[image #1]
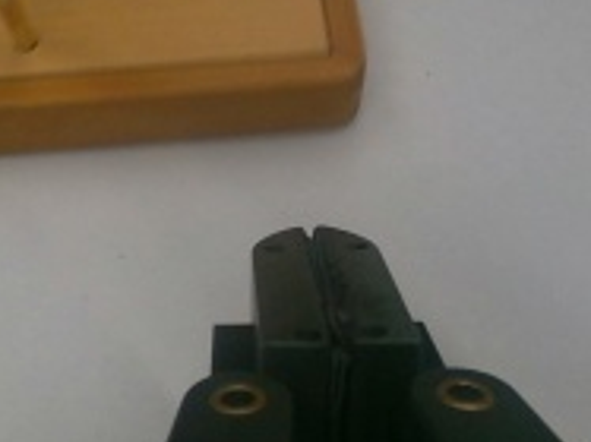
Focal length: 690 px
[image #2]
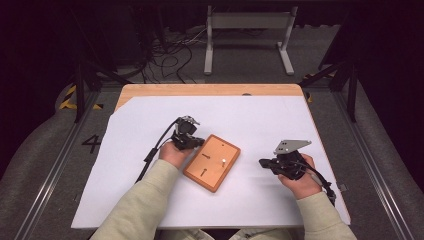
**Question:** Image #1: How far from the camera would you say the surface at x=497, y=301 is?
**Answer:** about 16.8 cm

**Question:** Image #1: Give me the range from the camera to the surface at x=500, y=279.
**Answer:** about 17.1 cm

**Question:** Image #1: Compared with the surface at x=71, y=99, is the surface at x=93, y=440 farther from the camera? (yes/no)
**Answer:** no

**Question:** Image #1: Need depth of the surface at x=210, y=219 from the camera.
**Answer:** about 17.6 cm

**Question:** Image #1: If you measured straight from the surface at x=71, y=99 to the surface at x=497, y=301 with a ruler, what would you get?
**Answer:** about 11.6 cm

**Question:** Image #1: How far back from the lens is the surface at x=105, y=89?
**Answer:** about 17.0 cm

